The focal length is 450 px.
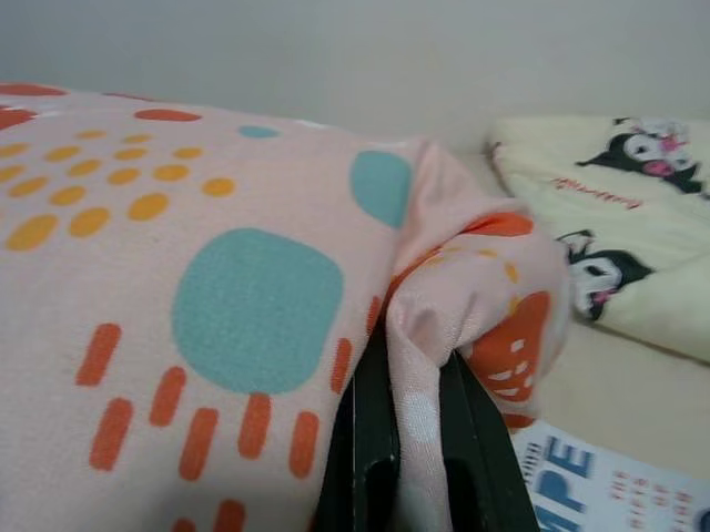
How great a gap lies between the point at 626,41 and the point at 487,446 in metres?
1.029

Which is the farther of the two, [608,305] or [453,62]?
[453,62]

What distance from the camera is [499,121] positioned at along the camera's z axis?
0.923 m

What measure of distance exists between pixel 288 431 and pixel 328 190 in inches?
2.06

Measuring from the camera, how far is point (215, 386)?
0.209 feet

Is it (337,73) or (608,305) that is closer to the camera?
(608,305)

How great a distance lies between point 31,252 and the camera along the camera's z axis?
7.3 centimetres

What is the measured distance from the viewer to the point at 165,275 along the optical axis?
2.79 inches

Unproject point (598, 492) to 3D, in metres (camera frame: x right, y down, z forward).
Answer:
(0.210, 0.200, 0.391)

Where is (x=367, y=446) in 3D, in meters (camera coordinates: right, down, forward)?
(0.001, 0.026, 0.064)

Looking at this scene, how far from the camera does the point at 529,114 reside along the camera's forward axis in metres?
0.924

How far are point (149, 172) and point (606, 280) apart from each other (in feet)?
2.007

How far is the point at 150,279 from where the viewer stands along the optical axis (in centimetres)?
7.0

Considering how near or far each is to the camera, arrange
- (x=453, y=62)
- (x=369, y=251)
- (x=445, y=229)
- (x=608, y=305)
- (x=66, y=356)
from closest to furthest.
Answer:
(x=66, y=356) → (x=369, y=251) → (x=445, y=229) → (x=608, y=305) → (x=453, y=62)

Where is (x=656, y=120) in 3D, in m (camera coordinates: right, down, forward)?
(0.599, -0.291, 0.897)

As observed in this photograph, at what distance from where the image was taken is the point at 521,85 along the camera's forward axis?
88.7 centimetres

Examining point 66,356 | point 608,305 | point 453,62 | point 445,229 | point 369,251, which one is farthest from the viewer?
point 453,62

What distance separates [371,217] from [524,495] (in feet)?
0.190

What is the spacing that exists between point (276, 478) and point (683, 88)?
1152 millimetres

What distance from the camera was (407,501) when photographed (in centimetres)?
6.2

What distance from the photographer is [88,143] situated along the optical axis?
104 mm

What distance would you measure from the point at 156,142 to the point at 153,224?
0.118 feet

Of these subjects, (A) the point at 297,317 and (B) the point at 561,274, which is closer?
(A) the point at 297,317
